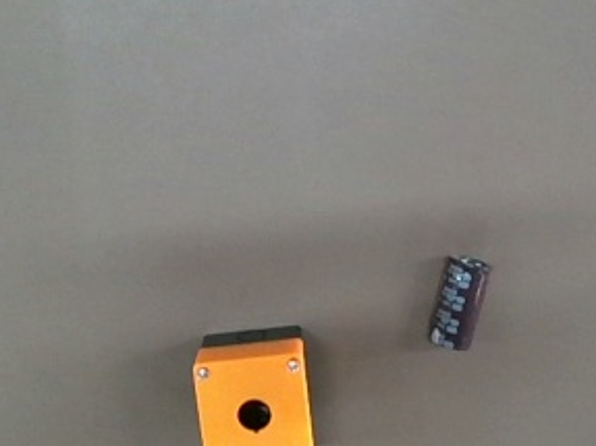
Report the depth value at pixel 212,391. No need to be exact.
About 53 centimeters
Judging from the image, how far is pixel 28,424 from pixel 144,231? No need to be exact.
About 17 centimeters
What distance separates pixel 590,388 from the camera? No need to be exact.
About 59 centimeters
